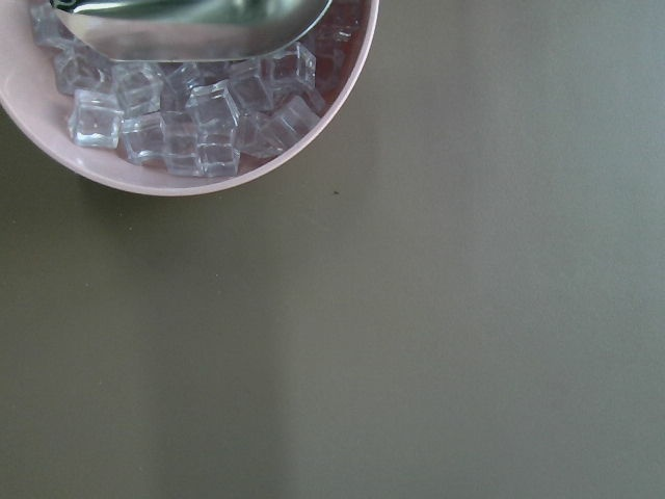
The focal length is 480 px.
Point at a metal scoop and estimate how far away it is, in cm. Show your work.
Location: (128, 30)
Endpoints: (71, 30), (308, 30)
Apparent size = 308 − 71 = 237 px
Physical size ≈ 12.8 cm
Depth = focal length × physical size / apparent size = 480 × 12.8 / 237 = 25.9 cm
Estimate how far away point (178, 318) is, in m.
0.334
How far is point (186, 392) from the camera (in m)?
0.335
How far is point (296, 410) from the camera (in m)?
0.333
